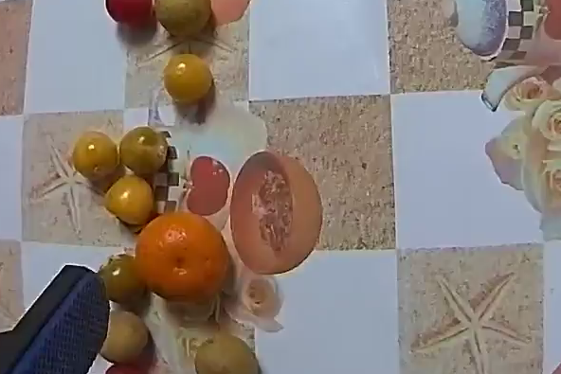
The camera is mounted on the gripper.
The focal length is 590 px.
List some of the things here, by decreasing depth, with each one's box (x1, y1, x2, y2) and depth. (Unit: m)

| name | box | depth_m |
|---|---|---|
| yellow cherry tomato | [163, 53, 213, 104] | 0.250 |
| yellow cherry tomato | [103, 174, 154, 228] | 0.245 |
| green-brown round fruit | [99, 254, 147, 307] | 0.237 |
| green-brown round fruit | [101, 310, 150, 364] | 0.233 |

